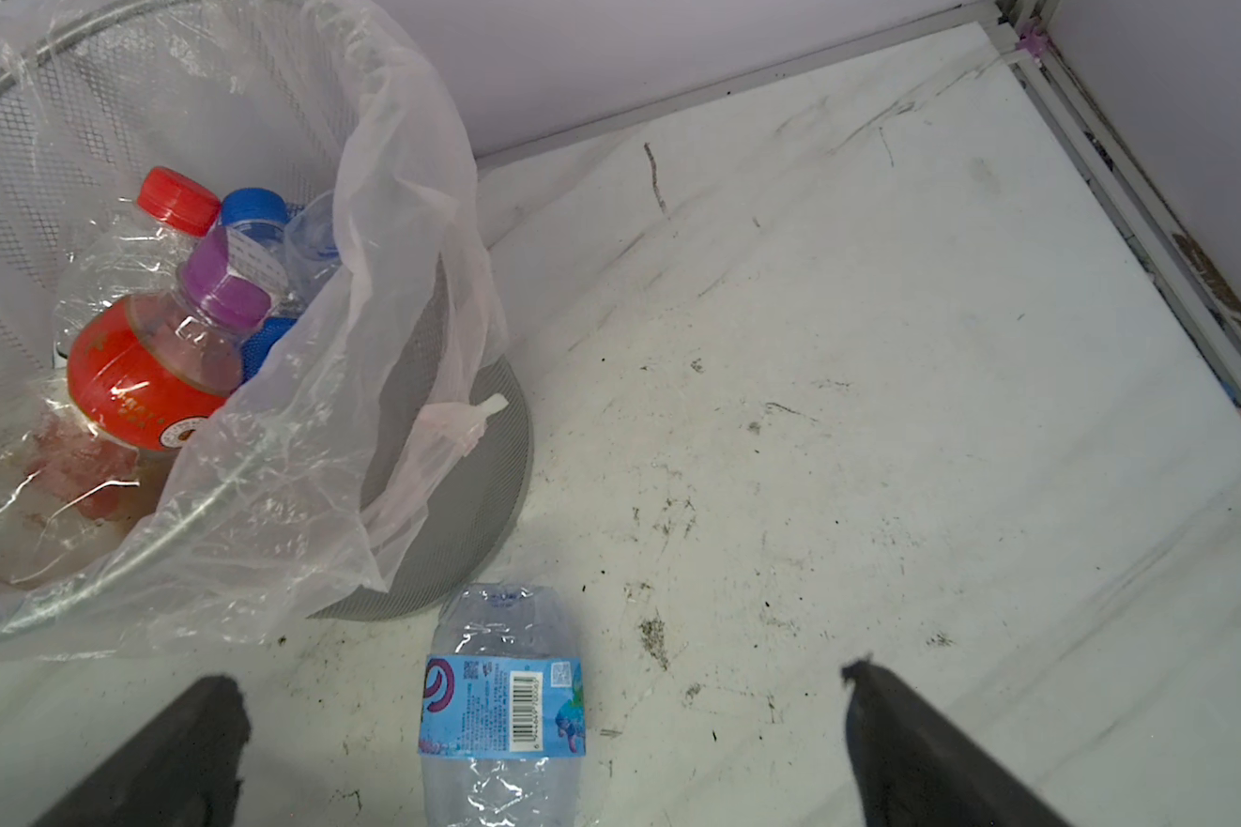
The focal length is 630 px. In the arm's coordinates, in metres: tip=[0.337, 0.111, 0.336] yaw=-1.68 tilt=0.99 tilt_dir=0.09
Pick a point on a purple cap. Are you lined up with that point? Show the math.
Purple cap: pixel (222, 295)
Spot straight below the gripper: (690, 702)
Gap right in the image ≈ -0.122 m
Gap up in the image ≈ 0.116 m
Image right, in the arm's axes = (cos(yaw), sin(yaw)) = (cos(-1.68), sin(-1.68)) = (-0.109, -0.994)
Image up, in the arm's axes = (-sin(yaw), cos(yaw)) = (0.994, -0.109)
Move = gap right × image right + gap up × image up = -0.122 × (-0.109, -0.994) + 0.116 × (0.994, -0.109) = (0.129, 0.109) m
New position = tip + move = (0.337, 0.111) + (0.129, 0.109) = (0.466, 0.220) m
Length of the move = √(0.129² + 0.109²) = 0.169 m
Lined up (within 0.02 m)? 0.169 ≥ 0.02, so no
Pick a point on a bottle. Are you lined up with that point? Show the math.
Bottle: pixel (504, 670)
Spot straight below the gripper: (690, 702)
Gap right in the image ≈ -0.097 m
Gap up in the image ≈ 0.016 m
Image right, in the arm's axes = (cos(yaw), sin(yaw)) = (cos(-1.68), sin(-1.68)) = (-0.109, -0.994)
Image up, in the arm's axes = (-sin(yaw), cos(yaw)) = (0.994, -0.109)
Move = gap right × image right + gap up × image up = -0.097 × (-0.109, -0.994) + 0.016 × (0.994, -0.109) = (0.026, 0.095) m
New position = tip + move = (0.337, 0.111) + (0.026, 0.095) = (0.363, 0.206) m
Length of the move = √(0.026² + 0.095²) = 0.098 m
Lined up (within 0.02 m)? 0.098 ≥ 0.02, so no
